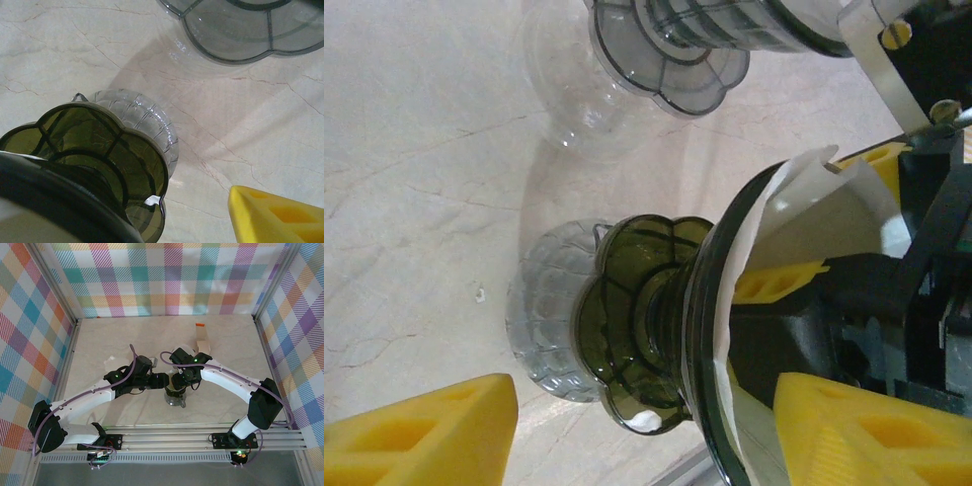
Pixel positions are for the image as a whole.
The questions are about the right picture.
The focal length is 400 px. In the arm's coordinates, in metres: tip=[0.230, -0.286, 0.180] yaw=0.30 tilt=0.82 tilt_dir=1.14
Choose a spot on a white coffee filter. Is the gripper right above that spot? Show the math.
White coffee filter: at (820, 217)
Where the gripper would land: (477, 337)
Error right in the picture ≈ 0.071 m
Error up in the picture ≈ 0.049 m
Picture right, in the arm's axes = (cos(yaw), sin(yaw)) = (cos(0.30), sin(0.30)) = (0.955, 0.296)
Picture up, in the arm's axes = (-sin(yaw), cos(yaw)) = (-0.296, 0.955)
Move = error right × picture right + error up × picture up = 0.071 × (0.955, 0.296) + 0.049 × (-0.296, 0.955) = (0.053, 0.068) m
Goal = tip + move = (0.230, -0.286) + (0.053, 0.068) = (0.283, -0.218) m
Distance to move = √(0.053² + 0.068²) = 0.086 m
Lined up (within 0.02 m)? 0.086 ≥ 0.02, so no
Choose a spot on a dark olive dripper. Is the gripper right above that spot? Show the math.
Dark olive dripper: at (639, 336)
Where the gripper would land: (477, 337)
Error right in the picture ≈ 0.040 m
Error up in the picture ≈ 0.007 m
Picture right, in the arm's axes = (cos(yaw), sin(yaw)) = (cos(0.30), sin(0.30)) = (0.955, 0.296)
Picture up, in the arm's axes = (-sin(yaw), cos(yaw)) = (-0.296, 0.955)
Move = error right × picture right + error up × picture up = 0.040 × (0.955, 0.296) + 0.007 × (-0.296, 0.955) = (0.036, 0.019) m
Goal = tip + move = (0.230, -0.286) + (0.036, 0.019) = (0.266, -0.267) m
Distance to move = √(0.036² + 0.019²) = 0.041 m
Lined up (within 0.02 m)? 0.041 ≥ 0.02, so no
